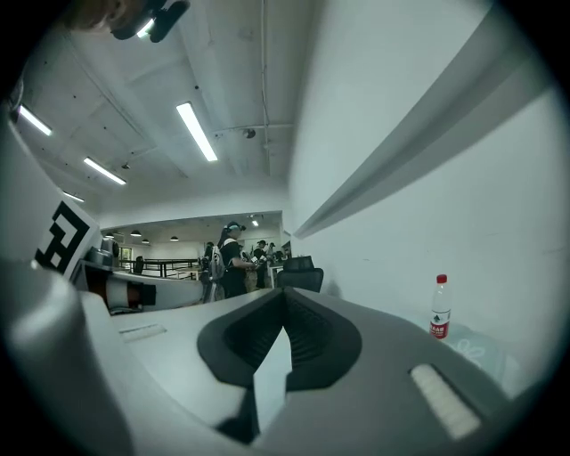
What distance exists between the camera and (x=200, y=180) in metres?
3.326

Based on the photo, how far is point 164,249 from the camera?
14.109 ft

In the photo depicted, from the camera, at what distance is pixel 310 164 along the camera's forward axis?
138.4cm

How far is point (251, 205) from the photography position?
3305mm

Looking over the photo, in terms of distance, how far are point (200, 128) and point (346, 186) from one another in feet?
6.809

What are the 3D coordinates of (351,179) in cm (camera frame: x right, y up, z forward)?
(39.6, 27.3, 74.1)

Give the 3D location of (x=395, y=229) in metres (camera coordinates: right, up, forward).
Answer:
(0.571, -0.024, 0.582)

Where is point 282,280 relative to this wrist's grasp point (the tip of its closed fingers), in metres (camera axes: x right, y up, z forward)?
(-0.023, -0.555, 1.307)

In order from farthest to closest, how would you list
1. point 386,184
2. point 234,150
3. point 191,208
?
point 191,208
point 234,150
point 386,184

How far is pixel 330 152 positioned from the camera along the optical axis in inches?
35.37

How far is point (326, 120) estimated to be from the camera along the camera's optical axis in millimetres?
873

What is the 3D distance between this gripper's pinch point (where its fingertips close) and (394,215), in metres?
0.754

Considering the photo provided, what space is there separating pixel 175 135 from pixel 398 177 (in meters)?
3.353

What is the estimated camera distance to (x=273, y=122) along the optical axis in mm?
1878

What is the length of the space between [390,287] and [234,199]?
3439 mm

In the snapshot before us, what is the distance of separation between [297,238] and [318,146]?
2251 mm

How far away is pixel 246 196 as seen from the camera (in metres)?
3.335

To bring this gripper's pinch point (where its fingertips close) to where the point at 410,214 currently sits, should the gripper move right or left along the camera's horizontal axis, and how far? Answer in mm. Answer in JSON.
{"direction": "right", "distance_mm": 581}

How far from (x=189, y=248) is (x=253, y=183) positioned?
3620 mm

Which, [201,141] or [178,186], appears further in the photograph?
[178,186]

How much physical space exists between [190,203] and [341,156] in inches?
151.09

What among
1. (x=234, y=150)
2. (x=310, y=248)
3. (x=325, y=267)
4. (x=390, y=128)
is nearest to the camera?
(x=390, y=128)

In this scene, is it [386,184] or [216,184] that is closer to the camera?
[386,184]

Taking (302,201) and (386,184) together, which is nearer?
(386,184)

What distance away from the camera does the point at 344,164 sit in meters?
0.746

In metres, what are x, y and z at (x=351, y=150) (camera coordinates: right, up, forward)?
(0.368, 0.418, 0.651)

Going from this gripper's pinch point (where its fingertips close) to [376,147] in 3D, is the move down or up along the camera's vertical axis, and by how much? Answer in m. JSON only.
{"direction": "up", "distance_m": 0.384}
